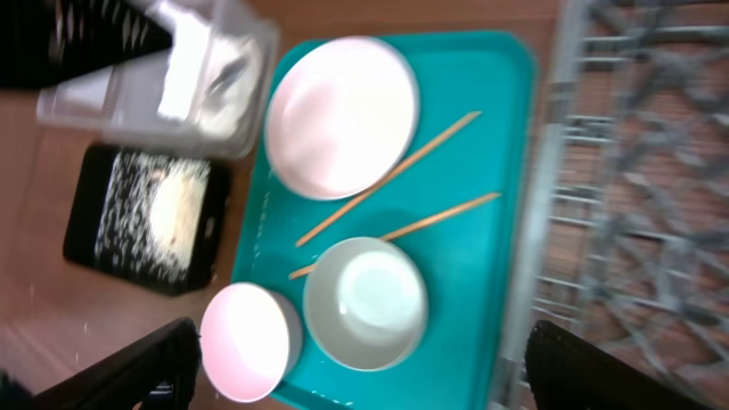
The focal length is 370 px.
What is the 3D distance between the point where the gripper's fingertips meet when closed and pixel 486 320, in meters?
0.27

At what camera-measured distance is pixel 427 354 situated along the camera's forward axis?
0.35 m

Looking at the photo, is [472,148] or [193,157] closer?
[472,148]

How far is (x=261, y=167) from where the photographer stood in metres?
0.46

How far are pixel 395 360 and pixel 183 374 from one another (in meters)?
0.27

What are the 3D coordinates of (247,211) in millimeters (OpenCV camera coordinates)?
(-141, 10, 459)

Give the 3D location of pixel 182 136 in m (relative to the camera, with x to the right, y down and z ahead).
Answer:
(-0.258, -0.097, 0.532)

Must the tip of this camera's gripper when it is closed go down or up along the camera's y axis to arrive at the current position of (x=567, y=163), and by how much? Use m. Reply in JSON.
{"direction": "up", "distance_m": 0.070}

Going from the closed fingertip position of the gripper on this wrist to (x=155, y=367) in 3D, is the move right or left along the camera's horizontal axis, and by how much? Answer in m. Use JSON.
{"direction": "left", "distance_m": 0.042}

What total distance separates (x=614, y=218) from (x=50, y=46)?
1.239ft

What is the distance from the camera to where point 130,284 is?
511 mm

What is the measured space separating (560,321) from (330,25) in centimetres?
41.1

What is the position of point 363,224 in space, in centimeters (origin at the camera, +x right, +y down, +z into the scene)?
(0.3, 2.3, 39.9)

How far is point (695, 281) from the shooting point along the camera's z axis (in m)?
0.28

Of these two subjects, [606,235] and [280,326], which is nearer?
[606,235]

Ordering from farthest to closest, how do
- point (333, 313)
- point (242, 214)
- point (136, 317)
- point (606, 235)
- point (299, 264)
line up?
point (136, 317) > point (242, 214) > point (299, 264) > point (333, 313) > point (606, 235)

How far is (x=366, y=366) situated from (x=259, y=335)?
14.5 cm

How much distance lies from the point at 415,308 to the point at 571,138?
0.686 ft

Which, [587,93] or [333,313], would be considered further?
[333,313]

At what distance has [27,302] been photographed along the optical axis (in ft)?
2.11

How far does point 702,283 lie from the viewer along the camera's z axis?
0.28 meters

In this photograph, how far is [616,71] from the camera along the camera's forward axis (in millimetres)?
318

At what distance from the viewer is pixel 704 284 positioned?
275 millimetres

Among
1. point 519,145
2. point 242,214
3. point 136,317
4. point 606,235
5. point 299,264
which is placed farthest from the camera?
point 136,317

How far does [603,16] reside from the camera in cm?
32.4

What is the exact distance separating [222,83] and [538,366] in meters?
0.48

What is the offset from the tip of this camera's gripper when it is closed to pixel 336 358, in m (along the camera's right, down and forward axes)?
(-0.023, 0.111, 0.252)
